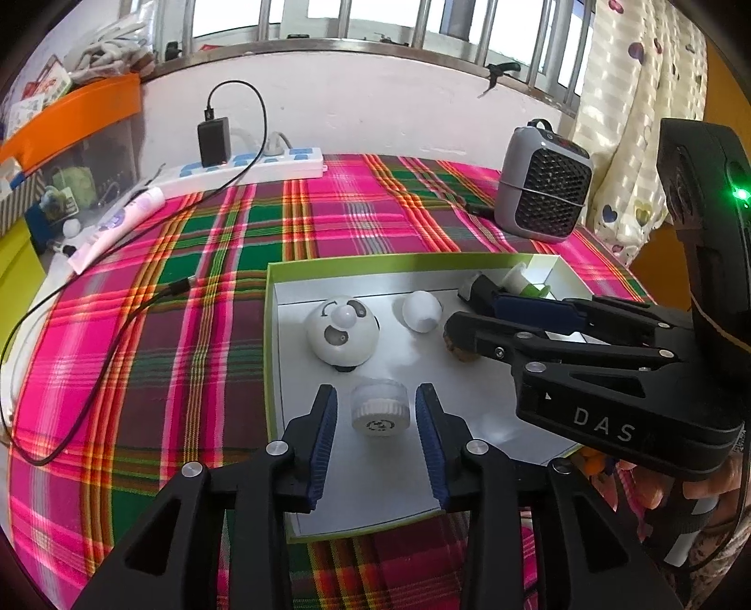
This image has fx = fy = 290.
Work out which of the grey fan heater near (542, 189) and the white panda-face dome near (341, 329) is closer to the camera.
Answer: The white panda-face dome is nearer the lens.
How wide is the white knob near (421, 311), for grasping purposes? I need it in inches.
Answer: Somewhere near 1.0 inches.
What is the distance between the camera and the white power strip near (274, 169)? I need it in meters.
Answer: Approximately 0.323 meters.
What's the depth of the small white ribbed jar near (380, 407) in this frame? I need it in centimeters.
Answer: Around 12.0 centimeters.
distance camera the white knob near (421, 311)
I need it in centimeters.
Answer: It's 17.2 centimeters away.
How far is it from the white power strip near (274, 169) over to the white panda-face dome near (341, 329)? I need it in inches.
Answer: Roughly 11.2 inches.
